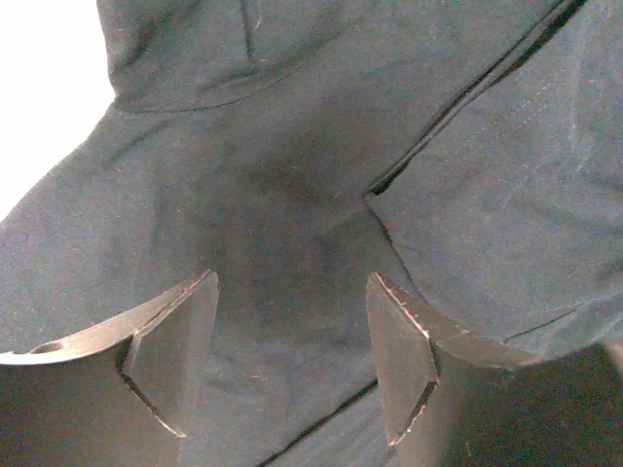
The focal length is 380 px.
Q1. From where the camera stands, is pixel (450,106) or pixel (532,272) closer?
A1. Going with pixel (450,106).

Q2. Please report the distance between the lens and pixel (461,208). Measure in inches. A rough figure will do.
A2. Roughly 7 inches from the viewpoint.

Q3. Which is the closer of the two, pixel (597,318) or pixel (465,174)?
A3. Closer: pixel (465,174)

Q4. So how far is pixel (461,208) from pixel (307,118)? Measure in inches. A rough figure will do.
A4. Straight line: 3 inches.

